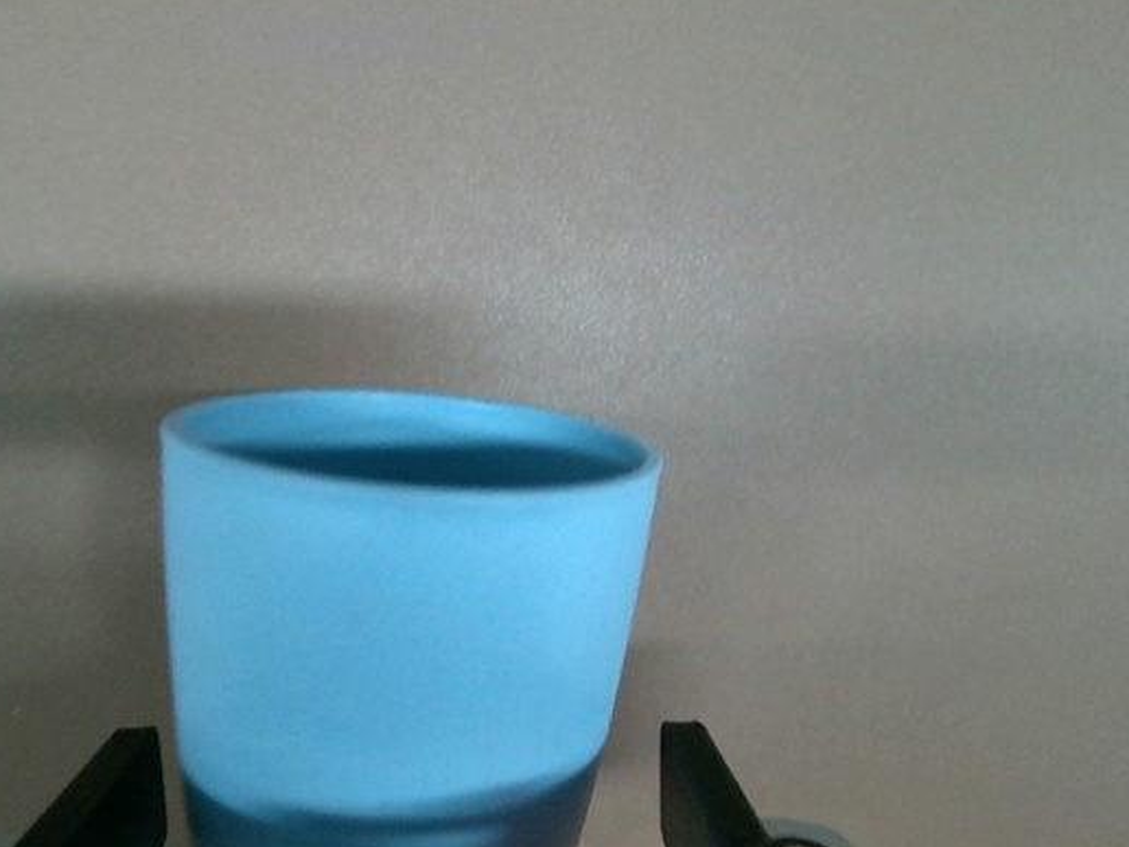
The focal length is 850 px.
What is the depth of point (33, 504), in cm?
16.5
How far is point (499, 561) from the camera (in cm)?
11.1
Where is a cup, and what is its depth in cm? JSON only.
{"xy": [403, 572], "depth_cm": 10.8}
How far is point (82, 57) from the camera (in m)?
0.158
